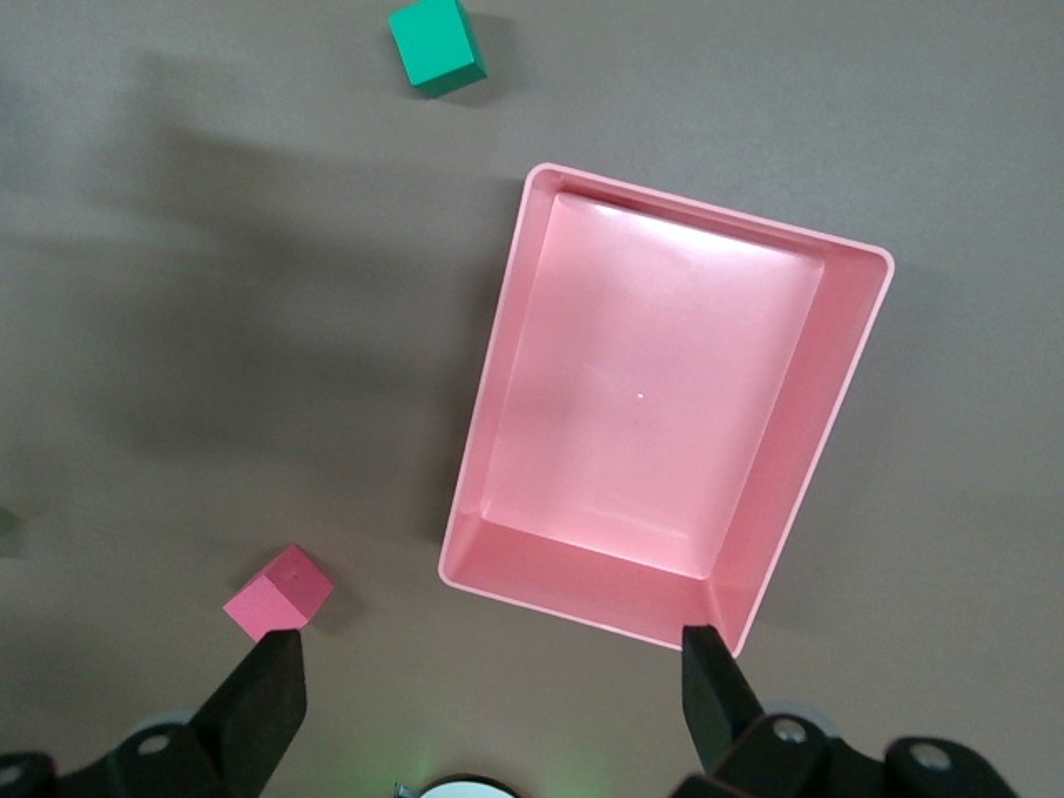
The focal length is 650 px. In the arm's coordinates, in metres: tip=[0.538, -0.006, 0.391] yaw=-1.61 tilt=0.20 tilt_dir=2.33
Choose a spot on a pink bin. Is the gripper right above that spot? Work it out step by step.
Pink bin: pixel (677, 339)
Where the gripper would land: (585, 351)
Error right in the picture ≈ 0.076 m
Error up in the picture ≈ 0.011 m
Picture right, in the arm's axes = (cos(yaw), sin(yaw)) = (cos(-1.61), sin(-1.61)) = (-0.039, -0.999)
Picture up, in the arm's axes = (-sin(yaw), cos(yaw)) = (0.999, -0.039)
Move = error right * picture right + error up * picture up = 0.076 * (-0.039, -0.999) + 0.011 * (0.999, -0.039) = (0.008, -0.076) m
Goal = tip + move = (0.538, -0.006) + (0.008, -0.076) = (0.546, -0.082) m
Length of the move = sqrt(0.008^2 + (-0.076)^2) = 0.076 m
Lined up (within 0.02 m)? 0.076 >= 0.02, so no
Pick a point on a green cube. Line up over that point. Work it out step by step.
Green cube: pixel (441, 57)
Where the gripper would land: (585, 351)
Error right in the picture ≈ -0.101 m
Error up in the picture ≈ 0.218 m
Picture right, in the arm's axes = (cos(yaw), sin(yaw)) = (cos(-1.61), sin(-1.61)) = (-0.039, -0.999)
Picture up, in the arm's axes = (-sin(yaw), cos(yaw)) = (0.999, -0.039)
Move = error right * picture right + error up * picture up = -0.101 * (-0.039, -0.999) + 0.218 * (0.999, -0.039) = (0.222, 0.092) m
Goal = tip + move = (0.538, -0.006) + (0.222, 0.092) = (0.760, 0.086) m
Length of the move = sqrt(0.222^2 + 0.092^2) = 0.240 m
Lined up before the move (within 0.02 m)? 0.240 >= 0.02, so no
